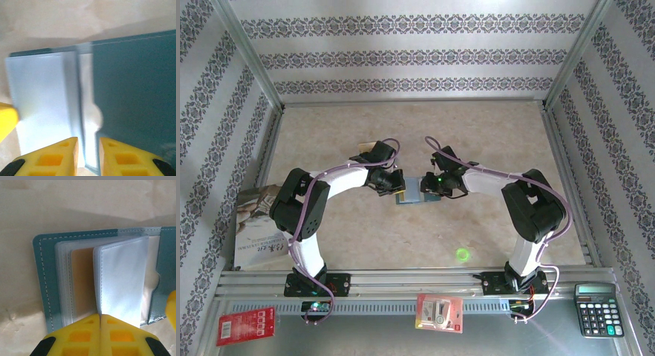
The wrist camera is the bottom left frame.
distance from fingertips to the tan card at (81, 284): 0.027 m
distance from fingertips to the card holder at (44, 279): 0.045 m
